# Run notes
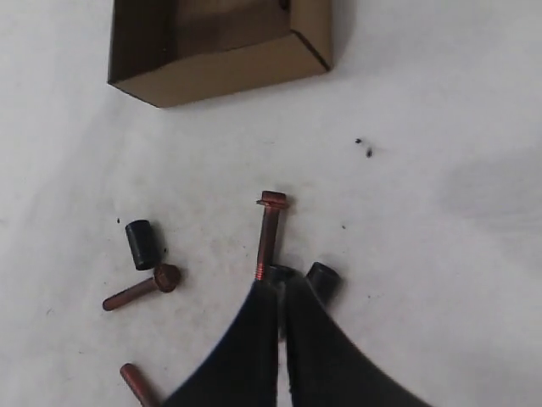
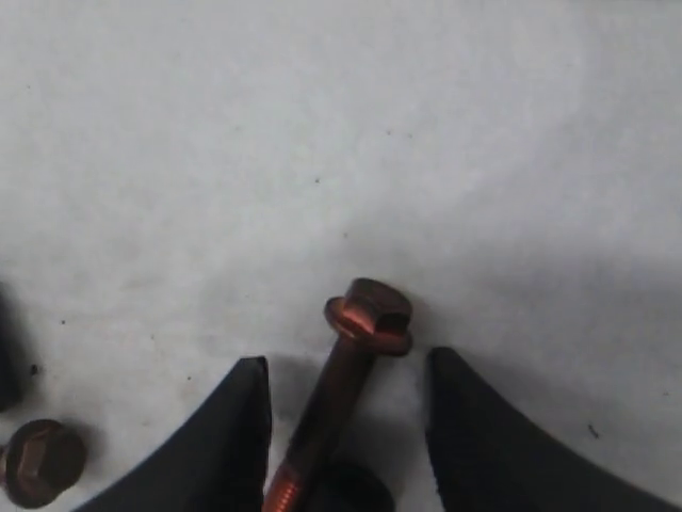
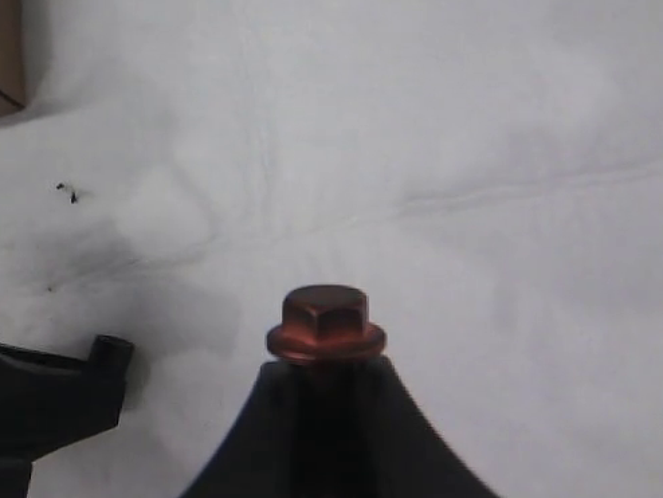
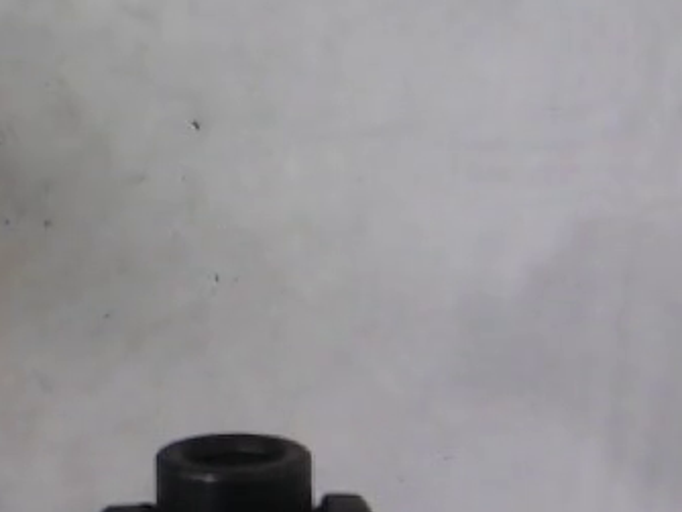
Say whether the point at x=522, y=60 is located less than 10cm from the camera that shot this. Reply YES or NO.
NO
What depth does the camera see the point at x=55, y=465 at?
~25cm
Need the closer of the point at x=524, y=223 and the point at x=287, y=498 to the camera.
The point at x=287, y=498
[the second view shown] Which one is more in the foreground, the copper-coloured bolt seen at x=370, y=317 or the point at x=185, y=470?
The point at x=185, y=470
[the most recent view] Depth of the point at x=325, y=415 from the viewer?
~24cm
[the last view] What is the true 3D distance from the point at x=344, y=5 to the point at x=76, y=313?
~10cm
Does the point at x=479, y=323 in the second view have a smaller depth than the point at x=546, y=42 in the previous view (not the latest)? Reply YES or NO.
YES
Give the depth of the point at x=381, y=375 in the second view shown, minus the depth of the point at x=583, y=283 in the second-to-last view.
-16cm
